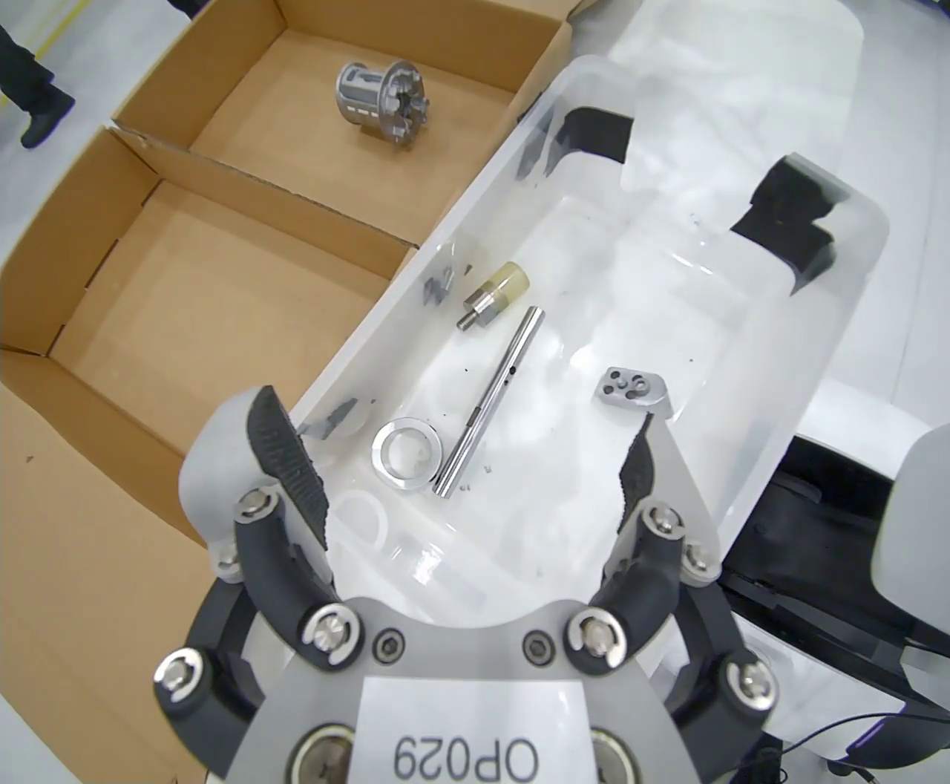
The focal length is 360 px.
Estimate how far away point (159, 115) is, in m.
0.29
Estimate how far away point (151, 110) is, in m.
0.29
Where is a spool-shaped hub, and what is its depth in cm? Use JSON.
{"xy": [381, 110], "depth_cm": 26.5}
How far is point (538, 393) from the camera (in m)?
0.25
